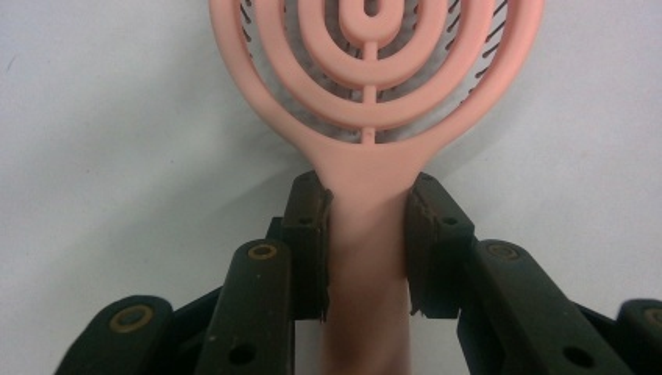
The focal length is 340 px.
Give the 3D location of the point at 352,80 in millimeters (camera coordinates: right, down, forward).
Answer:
(4, -23, 72)

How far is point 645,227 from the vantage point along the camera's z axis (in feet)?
0.341

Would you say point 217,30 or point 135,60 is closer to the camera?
point 217,30

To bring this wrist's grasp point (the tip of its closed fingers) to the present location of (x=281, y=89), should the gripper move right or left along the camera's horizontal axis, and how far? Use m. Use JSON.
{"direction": "left", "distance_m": 0.024}

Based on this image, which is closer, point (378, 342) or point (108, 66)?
point (378, 342)

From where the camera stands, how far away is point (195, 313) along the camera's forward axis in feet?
0.212

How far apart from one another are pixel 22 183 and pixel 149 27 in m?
0.069

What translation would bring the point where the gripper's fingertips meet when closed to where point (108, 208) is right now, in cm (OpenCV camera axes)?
(-8.5, 0.0, 0.0)

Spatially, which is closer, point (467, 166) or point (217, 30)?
point (217, 30)

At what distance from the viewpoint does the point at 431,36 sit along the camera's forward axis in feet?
0.233

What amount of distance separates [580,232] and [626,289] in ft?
0.075

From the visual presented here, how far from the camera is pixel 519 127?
10.5cm

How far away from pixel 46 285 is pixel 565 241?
6.82 inches

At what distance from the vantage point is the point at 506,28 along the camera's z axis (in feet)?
0.242

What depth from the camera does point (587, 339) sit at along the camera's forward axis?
0.046m

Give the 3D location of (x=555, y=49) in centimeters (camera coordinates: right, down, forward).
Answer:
(6.9, -4.3, 10.4)

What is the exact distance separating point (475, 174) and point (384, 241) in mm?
46

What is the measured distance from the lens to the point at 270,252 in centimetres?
6.6

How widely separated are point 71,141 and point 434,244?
121 mm

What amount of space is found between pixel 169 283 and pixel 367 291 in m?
0.072

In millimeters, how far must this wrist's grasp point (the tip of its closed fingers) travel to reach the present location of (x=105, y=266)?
89

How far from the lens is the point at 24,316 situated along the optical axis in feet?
0.384

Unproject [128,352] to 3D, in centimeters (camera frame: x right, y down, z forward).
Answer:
(-3.0, 2.5, 5.0)

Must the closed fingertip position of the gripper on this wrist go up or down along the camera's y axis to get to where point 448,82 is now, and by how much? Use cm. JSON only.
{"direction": "up", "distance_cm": 3.0}

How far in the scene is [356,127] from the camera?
7.5cm
